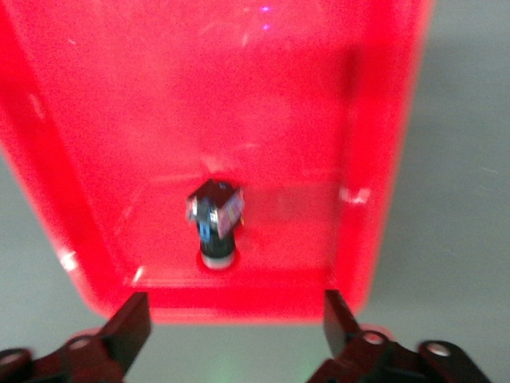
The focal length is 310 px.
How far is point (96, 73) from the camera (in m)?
0.20
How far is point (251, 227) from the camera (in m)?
0.27
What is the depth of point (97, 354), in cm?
10.0
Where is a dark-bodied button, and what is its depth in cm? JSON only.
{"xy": [216, 219], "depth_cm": 21.0}
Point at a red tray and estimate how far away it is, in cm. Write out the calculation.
Position in the image: (383, 159)
Endpoints: (8, 161), (395, 161)
Size in the image = 395 - 8 = 387 px
True size ≈ 27.0 cm
Depth = focal length × true size / size in the image = 310 × 27.0 / 387 = 21.6 cm
